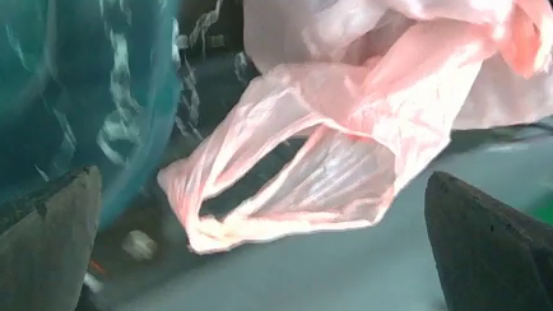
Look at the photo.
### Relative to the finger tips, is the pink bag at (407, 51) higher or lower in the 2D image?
Higher.

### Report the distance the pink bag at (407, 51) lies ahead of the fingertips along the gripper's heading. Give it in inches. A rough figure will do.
6 inches.

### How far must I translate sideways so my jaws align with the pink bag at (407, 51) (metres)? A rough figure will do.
Right 0.08 metres.

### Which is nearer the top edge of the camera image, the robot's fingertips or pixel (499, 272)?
The robot's fingertips.

